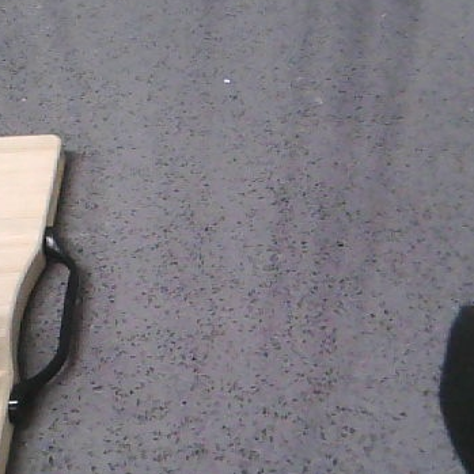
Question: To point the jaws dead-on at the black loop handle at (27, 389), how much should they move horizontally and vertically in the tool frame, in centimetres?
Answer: Left by 7.8cm, down by 12.3cm

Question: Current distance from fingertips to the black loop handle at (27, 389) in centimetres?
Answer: Around 20.8cm

